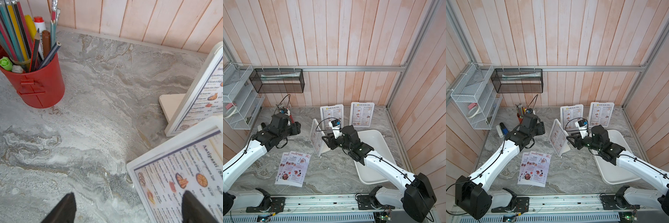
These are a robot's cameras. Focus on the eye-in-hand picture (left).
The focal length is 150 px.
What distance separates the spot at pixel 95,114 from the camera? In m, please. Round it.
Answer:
0.36 metres
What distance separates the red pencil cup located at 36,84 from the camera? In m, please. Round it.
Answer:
0.27 metres
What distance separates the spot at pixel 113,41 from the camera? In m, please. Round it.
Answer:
0.45 metres
